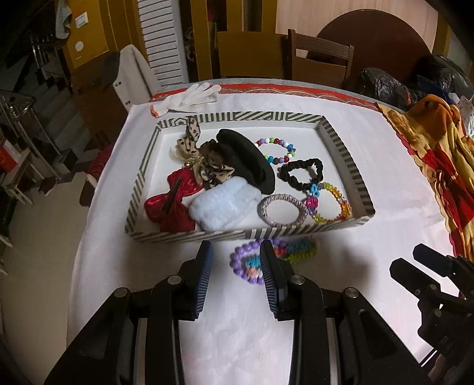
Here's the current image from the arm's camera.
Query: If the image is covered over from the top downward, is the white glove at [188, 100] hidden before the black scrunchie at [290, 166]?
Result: Yes.
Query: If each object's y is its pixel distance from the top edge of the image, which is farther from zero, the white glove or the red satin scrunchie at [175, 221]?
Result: The red satin scrunchie.
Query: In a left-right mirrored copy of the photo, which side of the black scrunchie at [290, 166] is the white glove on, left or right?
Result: Right.
